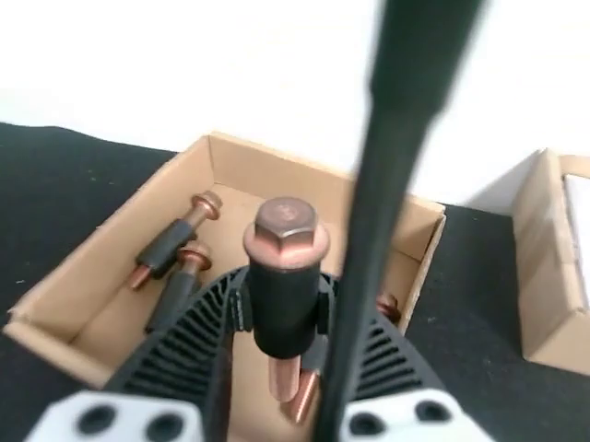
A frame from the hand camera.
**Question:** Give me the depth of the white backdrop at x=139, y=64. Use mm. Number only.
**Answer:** 276

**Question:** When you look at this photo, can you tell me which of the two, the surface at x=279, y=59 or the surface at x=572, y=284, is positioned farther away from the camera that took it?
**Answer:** surface at x=279, y=59

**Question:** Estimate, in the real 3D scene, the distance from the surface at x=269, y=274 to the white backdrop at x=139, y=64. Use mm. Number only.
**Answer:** 234

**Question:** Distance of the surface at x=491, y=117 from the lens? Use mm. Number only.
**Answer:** 248

